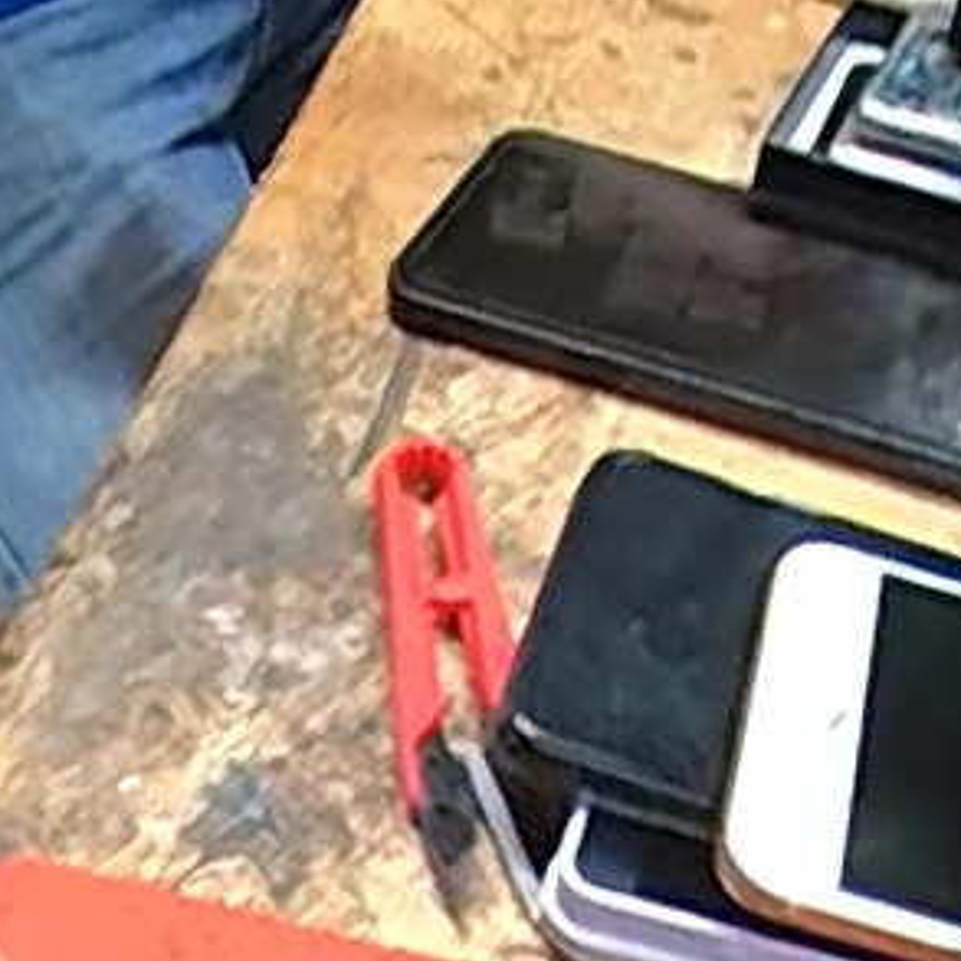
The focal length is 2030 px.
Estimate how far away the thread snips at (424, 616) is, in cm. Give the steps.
Opposite edges: (420, 435), (461, 924)
Physical size ≈ 8.5 cm
Apparent size = √((461 − 420)² + (924 − 435)²) = 491 px
Distance from the camera = focal length × physical size ÷ apparent size = 2030 × 8.5 ÷ 491 = 35.1 cm
